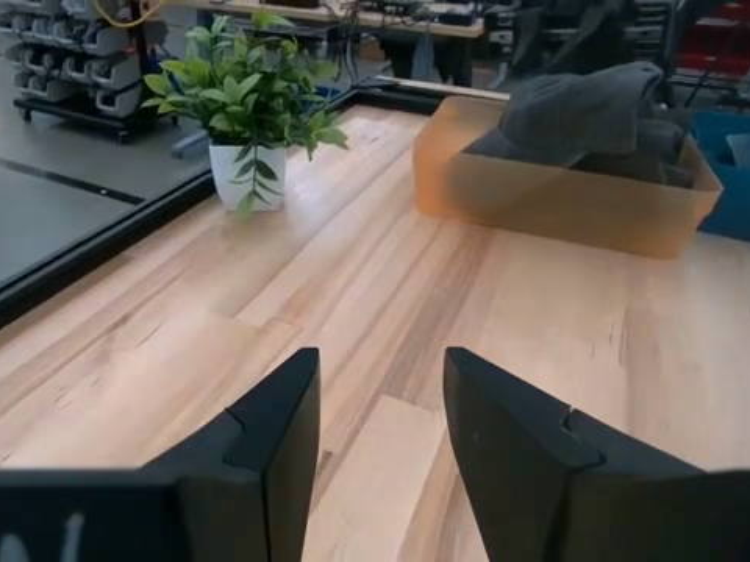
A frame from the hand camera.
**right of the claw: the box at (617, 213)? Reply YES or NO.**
YES

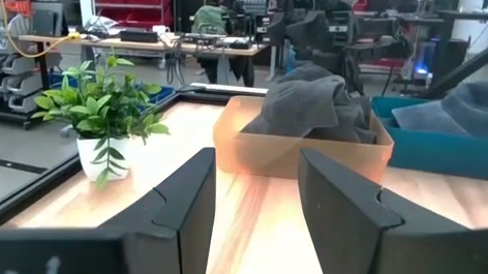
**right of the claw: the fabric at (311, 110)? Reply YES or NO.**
YES

